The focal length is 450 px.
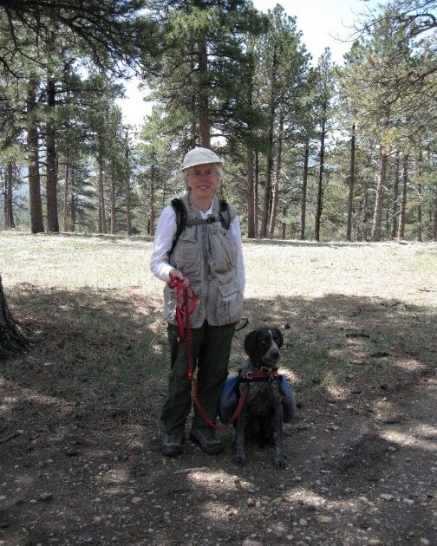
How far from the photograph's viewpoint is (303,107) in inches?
870

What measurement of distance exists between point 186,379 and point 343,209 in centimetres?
3815

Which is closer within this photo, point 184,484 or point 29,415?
point 184,484

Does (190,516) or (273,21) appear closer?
(190,516)

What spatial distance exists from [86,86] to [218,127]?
4.91 meters

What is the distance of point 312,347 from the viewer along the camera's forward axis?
5293 mm

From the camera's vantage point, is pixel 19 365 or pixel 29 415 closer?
pixel 29 415

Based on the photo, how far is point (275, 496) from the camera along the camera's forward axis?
266 cm

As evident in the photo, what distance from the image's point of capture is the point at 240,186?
28.8 m

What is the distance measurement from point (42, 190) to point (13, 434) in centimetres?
5106

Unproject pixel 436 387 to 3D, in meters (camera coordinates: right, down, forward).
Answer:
(2.07, 1.09, 4.30)

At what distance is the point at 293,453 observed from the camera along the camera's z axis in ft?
10.4

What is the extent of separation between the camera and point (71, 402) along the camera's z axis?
380 centimetres

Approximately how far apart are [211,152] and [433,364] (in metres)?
3.52

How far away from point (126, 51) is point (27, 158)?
12437mm

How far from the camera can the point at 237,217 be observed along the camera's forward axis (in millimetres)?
3150

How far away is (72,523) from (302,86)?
2270 centimetres

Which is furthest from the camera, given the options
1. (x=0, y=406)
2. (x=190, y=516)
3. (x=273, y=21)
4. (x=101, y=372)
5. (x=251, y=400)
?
(x=273, y=21)

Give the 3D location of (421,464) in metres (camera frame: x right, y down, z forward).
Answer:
(1.35, 1.27, 3.01)

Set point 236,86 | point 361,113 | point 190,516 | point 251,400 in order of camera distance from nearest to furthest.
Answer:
1. point 190,516
2. point 251,400
3. point 361,113
4. point 236,86

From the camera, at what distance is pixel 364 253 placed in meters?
13.4

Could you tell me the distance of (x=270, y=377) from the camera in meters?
3.09

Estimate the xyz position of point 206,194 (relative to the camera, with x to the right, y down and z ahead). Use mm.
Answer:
(-76, -512, 2959)
